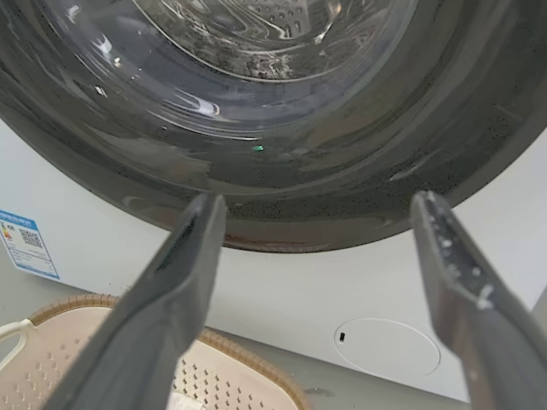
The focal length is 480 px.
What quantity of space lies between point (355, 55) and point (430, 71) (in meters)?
0.07

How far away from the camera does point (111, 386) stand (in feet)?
0.24

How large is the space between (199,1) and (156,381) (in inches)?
14.89

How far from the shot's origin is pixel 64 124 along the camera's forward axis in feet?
1.41

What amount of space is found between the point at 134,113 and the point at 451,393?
0.46 meters

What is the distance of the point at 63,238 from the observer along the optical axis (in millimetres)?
598

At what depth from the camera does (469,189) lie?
31.3 cm

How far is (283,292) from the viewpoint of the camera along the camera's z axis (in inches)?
20.79

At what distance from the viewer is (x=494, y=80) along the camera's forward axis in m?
0.27

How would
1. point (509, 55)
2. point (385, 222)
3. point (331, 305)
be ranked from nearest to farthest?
1. point (509, 55)
2. point (385, 222)
3. point (331, 305)

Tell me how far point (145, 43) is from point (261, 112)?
0.393 feet

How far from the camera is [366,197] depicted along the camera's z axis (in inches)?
14.03

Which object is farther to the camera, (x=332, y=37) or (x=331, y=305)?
(x=331, y=305)

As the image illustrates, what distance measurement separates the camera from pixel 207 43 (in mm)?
412

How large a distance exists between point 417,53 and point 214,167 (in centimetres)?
19.2

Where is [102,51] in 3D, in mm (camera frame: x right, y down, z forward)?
(-144, -130, 406)

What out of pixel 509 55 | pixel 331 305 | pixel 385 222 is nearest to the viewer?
pixel 509 55

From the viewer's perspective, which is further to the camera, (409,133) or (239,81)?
(239,81)

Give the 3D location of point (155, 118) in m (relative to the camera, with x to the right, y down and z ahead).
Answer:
(-0.099, -0.075, 0.409)

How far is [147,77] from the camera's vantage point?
1.355 feet

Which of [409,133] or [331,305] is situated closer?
[409,133]

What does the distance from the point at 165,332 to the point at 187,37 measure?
1.226 feet

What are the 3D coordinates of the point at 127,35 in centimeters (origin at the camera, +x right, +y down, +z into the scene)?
(-12.4, -14.5, 41.0)
